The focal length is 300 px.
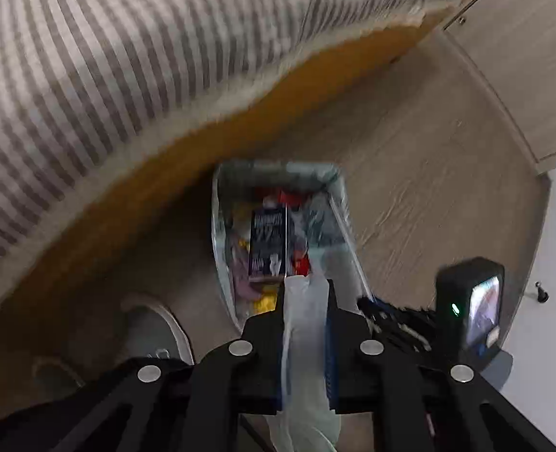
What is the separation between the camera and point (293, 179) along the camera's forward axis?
487 millimetres

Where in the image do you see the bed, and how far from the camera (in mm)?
(115,38), 129 mm

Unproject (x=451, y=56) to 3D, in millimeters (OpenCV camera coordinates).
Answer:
(781, -784, 1030)

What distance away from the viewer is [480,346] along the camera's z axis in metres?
0.169

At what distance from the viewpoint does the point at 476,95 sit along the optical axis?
1.015 meters

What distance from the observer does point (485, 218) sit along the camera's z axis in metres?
0.846

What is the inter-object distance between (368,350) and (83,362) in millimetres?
587

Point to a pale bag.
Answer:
(308,376)

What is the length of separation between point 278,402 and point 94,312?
0.544 meters

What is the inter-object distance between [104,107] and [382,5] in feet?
1.095

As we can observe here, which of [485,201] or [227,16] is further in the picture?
[485,201]

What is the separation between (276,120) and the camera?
19.21 inches

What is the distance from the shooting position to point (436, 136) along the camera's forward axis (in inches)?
33.33

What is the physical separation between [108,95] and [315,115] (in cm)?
63.7

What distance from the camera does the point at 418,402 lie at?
54 mm

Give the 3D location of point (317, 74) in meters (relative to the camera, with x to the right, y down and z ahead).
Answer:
(0.054, -0.219, 0.388)

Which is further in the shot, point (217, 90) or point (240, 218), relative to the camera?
point (240, 218)

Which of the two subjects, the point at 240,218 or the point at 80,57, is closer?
the point at 80,57

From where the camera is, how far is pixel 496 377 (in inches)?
6.25
